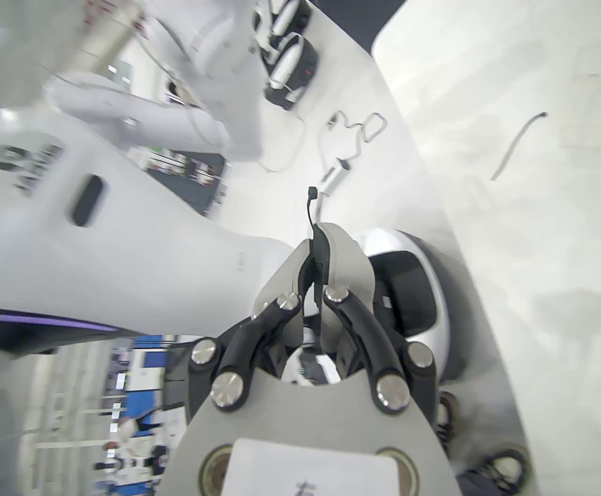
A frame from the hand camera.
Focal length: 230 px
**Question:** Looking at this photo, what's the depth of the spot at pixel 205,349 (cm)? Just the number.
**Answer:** 7.2

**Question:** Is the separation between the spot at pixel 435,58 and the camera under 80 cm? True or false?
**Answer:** true

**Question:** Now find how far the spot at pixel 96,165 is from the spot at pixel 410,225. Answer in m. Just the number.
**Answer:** 1.130

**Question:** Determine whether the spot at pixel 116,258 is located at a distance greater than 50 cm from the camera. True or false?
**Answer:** false

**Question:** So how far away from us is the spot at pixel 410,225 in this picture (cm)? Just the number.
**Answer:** 109.9

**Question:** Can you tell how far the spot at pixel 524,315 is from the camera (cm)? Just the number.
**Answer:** 23.5

